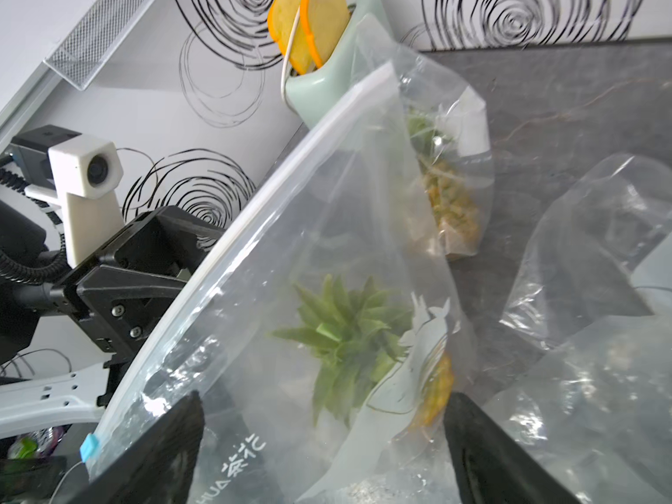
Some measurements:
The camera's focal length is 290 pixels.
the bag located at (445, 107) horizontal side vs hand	right
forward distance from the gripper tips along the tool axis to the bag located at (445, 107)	297 mm
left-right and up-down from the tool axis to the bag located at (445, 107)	133 mm right and 65 mm up
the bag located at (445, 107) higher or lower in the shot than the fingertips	higher
